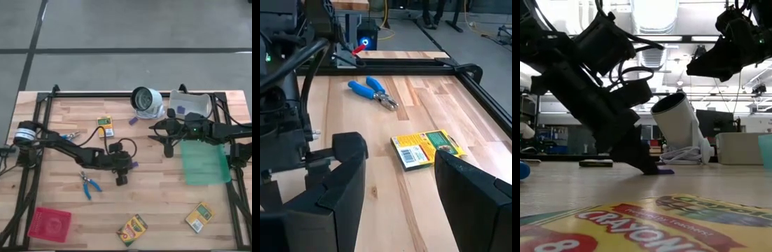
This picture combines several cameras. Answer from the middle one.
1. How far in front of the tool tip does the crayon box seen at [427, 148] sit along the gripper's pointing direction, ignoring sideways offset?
26 cm
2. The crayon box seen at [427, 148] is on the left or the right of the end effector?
right
